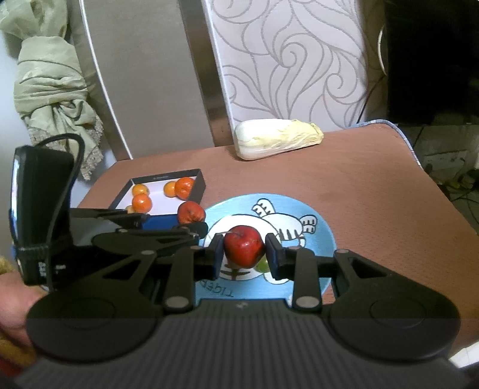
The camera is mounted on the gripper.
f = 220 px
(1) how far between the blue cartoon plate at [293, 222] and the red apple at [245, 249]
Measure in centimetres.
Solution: Approx. 19.0 cm.
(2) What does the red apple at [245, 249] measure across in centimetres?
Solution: Approx. 2.7 cm.
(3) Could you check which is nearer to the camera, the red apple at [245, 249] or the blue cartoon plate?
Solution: The red apple.
